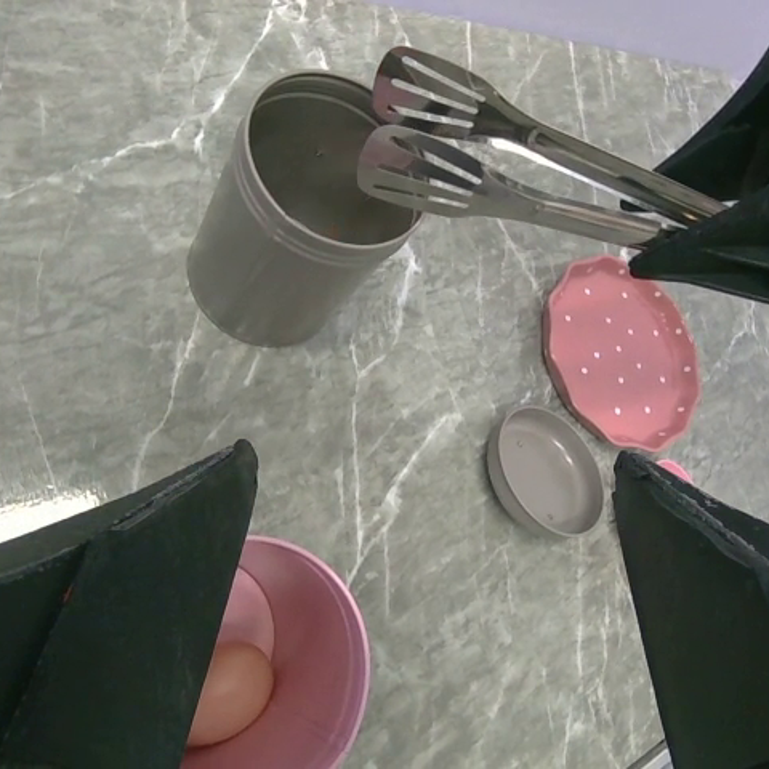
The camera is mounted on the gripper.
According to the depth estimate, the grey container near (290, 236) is 31 centimetres from the camera.
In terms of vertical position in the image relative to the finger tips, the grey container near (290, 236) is further up.
